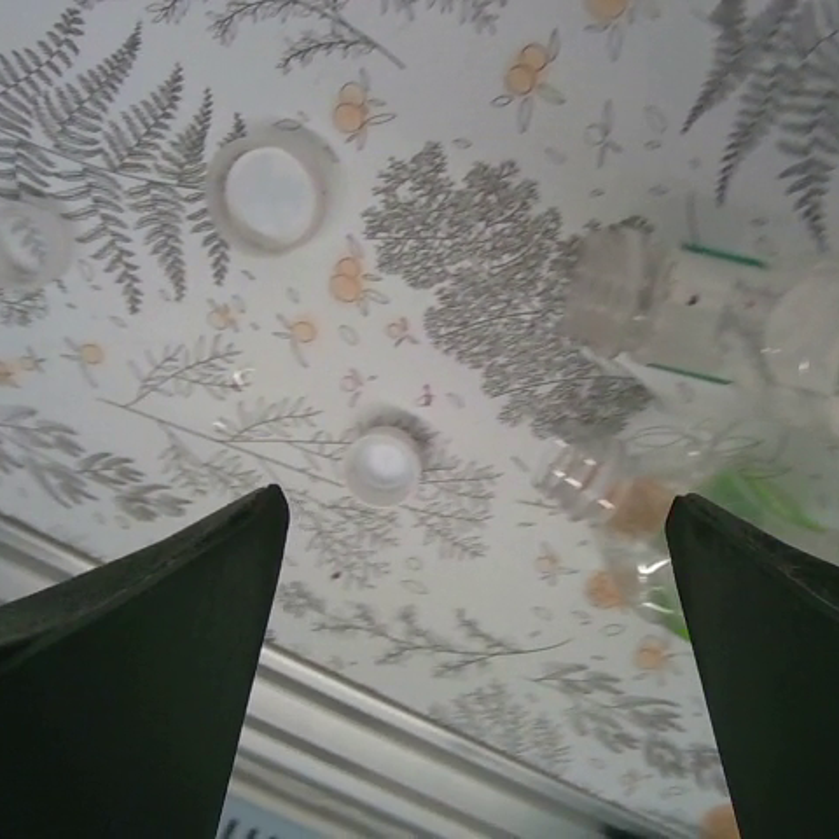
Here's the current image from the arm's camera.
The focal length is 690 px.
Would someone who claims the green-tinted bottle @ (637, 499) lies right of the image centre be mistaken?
no
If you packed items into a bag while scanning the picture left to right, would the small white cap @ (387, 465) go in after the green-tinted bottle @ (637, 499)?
no
